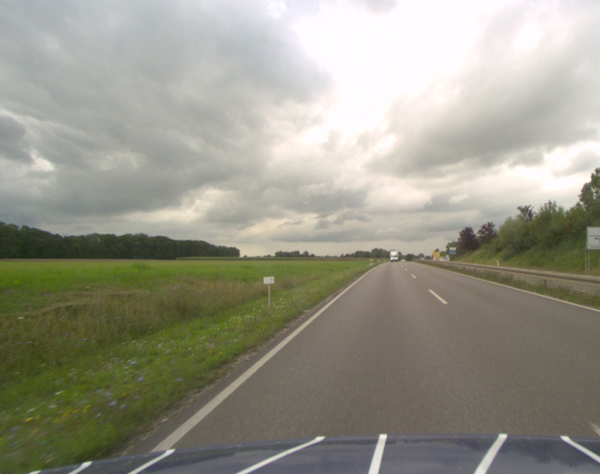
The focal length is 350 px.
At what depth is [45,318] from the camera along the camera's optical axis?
8.29 m

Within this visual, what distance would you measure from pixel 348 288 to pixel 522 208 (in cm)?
5762

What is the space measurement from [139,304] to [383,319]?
6436mm

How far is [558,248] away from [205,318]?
4733cm

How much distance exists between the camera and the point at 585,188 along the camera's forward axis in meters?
35.4

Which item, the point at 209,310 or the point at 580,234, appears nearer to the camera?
the point at 209,310

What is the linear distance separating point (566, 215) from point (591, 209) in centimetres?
1052

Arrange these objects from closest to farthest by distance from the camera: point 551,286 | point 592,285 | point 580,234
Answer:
point 592,285
point 551,286
point 580,234

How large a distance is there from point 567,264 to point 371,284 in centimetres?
3032

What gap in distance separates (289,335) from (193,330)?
3.17 metres

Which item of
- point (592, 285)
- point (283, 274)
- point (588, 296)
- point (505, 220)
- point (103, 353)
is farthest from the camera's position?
point (505, 220)

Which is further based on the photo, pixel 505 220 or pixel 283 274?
pixel 505 220

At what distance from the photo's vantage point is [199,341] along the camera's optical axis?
826 cm

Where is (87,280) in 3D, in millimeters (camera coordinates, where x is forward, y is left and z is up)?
(11425, 5561, -1237)

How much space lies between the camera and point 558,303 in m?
9.45

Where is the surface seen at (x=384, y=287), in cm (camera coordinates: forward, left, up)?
(1655, -419, -246)

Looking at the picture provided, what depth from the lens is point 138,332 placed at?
9088 mm

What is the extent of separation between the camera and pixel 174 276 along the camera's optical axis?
14.3 m

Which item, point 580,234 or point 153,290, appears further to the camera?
point 580,234

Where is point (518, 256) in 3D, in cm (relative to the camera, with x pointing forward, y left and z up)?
(5246, -3656, -314)

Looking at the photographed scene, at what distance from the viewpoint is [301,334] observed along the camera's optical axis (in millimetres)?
7694

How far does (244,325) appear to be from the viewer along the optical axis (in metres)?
9.01

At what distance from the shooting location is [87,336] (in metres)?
8.36
